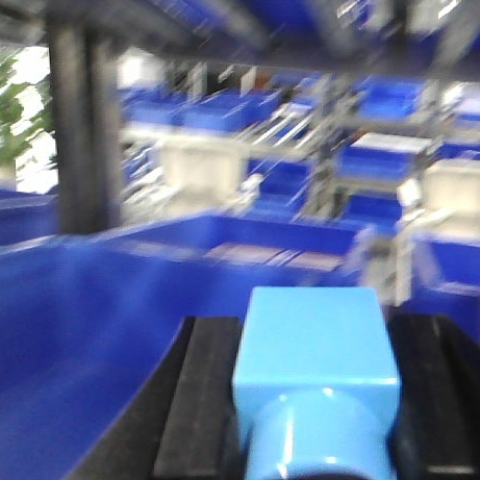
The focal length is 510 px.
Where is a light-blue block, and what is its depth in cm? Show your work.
Location: (318, 380)
Edges: (233, 383), (399, 383)
Apparent span = 399 - 233 = 166 px
Real span ≈ 2.8 cm
Depth = focal length × real span / apparent span = 510 × 2.8 / 166 = 8.6 cm
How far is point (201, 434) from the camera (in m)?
0.076
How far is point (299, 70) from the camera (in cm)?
89.7
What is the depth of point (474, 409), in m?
0.083
